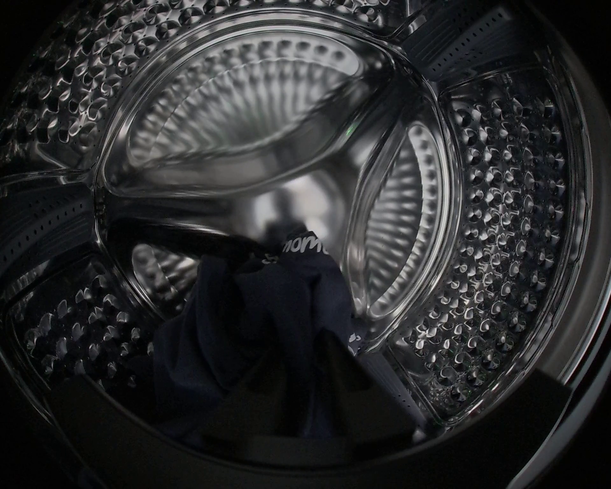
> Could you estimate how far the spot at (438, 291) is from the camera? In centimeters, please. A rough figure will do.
The estimated depth of the spot at (438, 291) from the camera is 19 centimeters.
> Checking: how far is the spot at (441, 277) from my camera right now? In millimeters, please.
The distance between the lens and the spot at (441, 277) is 197 millimeters.
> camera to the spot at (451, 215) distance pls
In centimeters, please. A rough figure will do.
The spot at (451, 215) has a depth from the camera of 19 centimeters.
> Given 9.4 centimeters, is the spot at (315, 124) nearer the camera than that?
no
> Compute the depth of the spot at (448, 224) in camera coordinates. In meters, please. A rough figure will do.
In this image, the depth of the spot at (448, 224) is roughly 0.19 meters.
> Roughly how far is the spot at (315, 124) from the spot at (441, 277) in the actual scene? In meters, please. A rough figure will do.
The Euclidean distance from the spot at (315, 124) to the spot at (441, 277) measures 0.25 meters.
